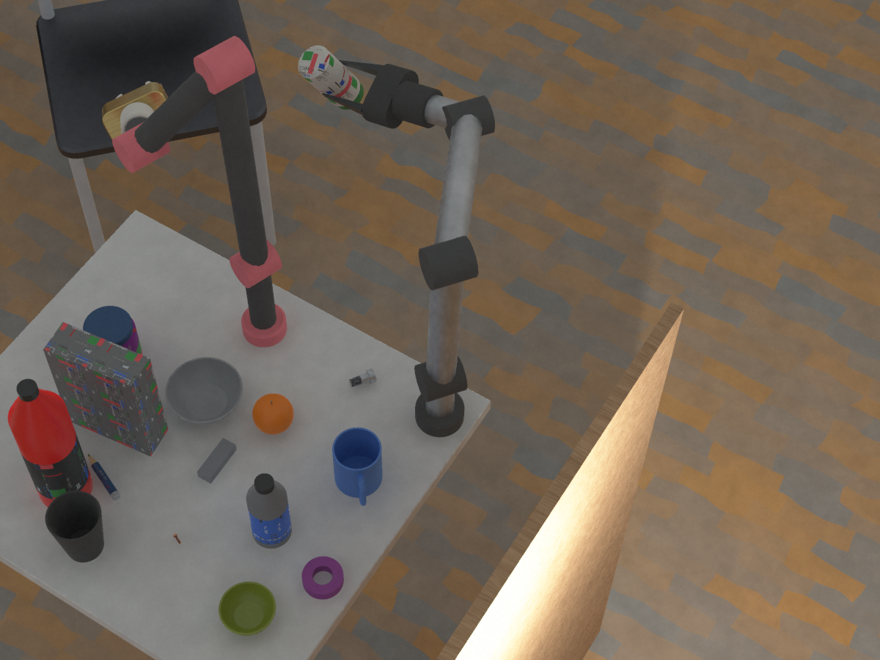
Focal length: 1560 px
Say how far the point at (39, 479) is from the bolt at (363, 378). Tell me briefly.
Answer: Measured point to point, the point at (39, 479) and the bolt at (363, 378) are 0.56 m apart.
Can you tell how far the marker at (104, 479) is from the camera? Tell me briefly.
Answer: Seen from the camera, the marker at (104, 479) lies at a depth of 2.53 m.
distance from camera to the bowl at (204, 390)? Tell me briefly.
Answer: The estimated depth of the bowl at (204, 390) from the camera is 2.64 m.
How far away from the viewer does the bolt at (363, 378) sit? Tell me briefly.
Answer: The bolt at (363, 378) has a depth from the camera of 2.64 m.
